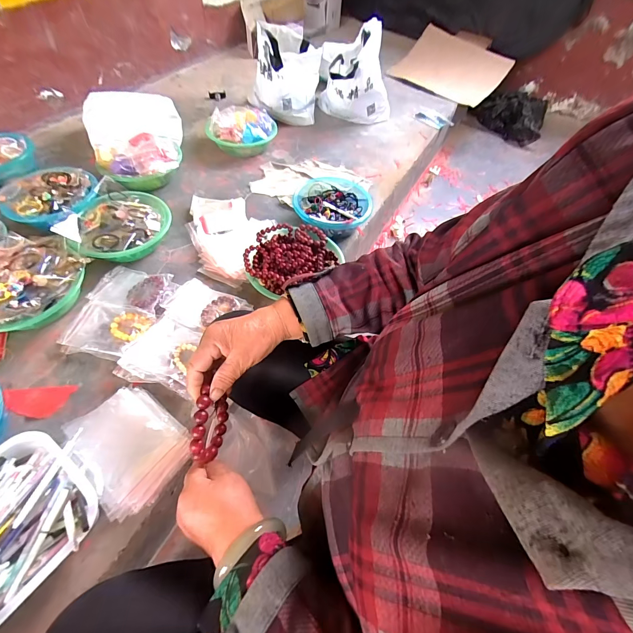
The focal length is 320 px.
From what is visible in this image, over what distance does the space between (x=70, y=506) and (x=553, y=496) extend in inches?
24.67

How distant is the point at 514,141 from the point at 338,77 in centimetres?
114.6

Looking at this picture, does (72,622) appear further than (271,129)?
No

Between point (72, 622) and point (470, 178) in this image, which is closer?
point (72, 622)

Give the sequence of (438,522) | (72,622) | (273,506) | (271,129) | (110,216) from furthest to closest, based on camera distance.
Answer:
(271,129), (110,216), (273,506), (72,622), (438,522)

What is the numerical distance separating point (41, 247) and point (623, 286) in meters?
0.96

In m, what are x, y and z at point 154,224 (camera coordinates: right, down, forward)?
(-0.427, -0.243, 0.842)

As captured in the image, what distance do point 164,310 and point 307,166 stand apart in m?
0.73

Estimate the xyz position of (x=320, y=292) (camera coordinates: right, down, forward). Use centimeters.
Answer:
(0.5, -2.8, 37.4)

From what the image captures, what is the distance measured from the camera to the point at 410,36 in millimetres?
1931

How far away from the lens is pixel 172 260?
0.83 metres

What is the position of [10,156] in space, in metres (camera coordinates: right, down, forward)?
(-0.922, -0.481, 0.961)

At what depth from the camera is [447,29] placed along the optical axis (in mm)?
1759

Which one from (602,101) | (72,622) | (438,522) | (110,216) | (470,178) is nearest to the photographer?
(438,522)

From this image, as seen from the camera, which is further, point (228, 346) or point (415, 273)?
point (415, 273)

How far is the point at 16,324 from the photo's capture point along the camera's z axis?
2.095 feet

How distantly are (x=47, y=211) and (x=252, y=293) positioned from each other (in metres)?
0.55

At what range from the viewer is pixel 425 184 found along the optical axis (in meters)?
1.43

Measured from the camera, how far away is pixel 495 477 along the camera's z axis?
0.14 meters

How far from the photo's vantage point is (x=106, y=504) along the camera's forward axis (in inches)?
20.83

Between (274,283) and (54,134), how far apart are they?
1.18 metres

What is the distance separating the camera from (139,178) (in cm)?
93.0

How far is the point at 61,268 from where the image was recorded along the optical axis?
2.318 feet
